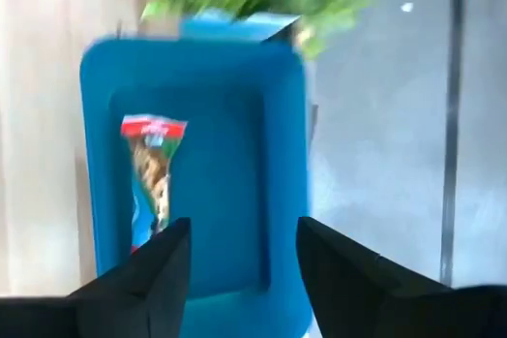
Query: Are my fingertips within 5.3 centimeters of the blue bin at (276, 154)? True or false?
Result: False.
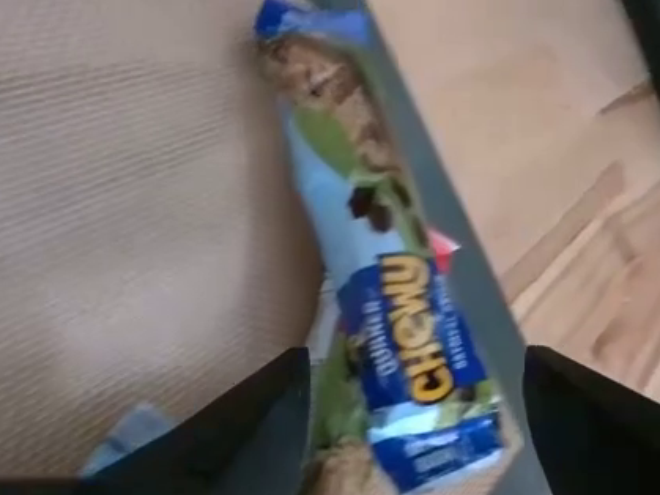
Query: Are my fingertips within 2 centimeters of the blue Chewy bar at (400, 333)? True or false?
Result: True.
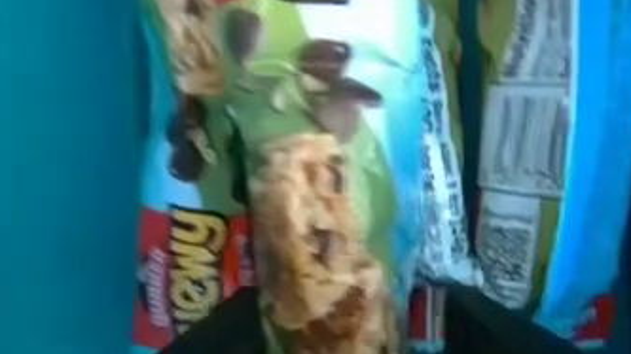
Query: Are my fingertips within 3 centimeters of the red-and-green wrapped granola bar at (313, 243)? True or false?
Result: True.
